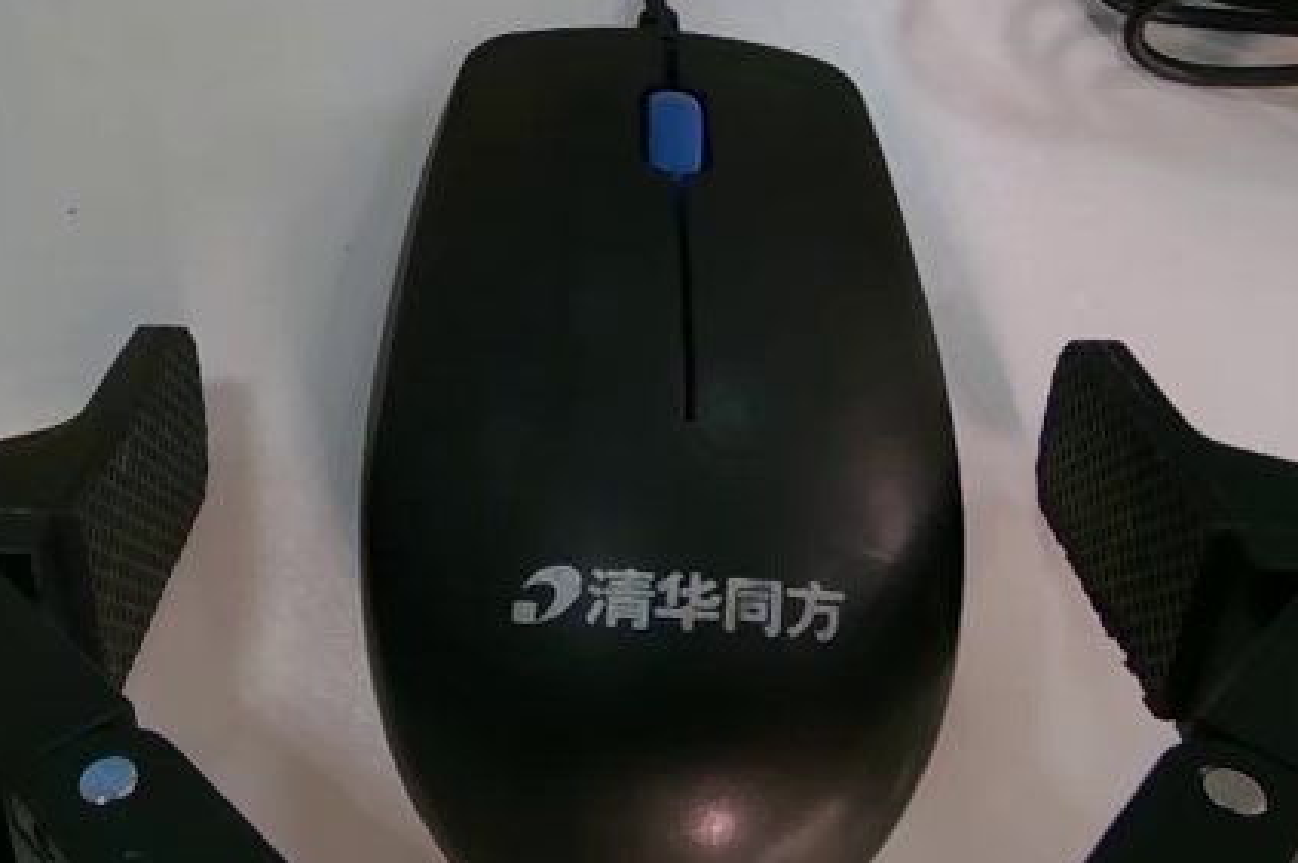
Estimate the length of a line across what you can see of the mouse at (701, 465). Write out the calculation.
Physical size ~ 6.1 cm
Edge pixels: (367, 481), (957, 454)
Apparent size = sqrt((957 - 367)**2 + (481 - 454)**2) = 591 px
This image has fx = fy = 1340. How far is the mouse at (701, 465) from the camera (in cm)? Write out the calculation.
Depth = focal length * physical size / apparent size = 1340 * 6.1 / 591 = 13.8 cm
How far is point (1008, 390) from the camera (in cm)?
17.9
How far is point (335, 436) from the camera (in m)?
0.166
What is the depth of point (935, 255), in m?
0.187
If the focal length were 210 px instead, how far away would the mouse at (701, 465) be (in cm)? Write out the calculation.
Depth = focal length * physical size / apparent size = 210 * 6.1 / 591 = 2.2 cm
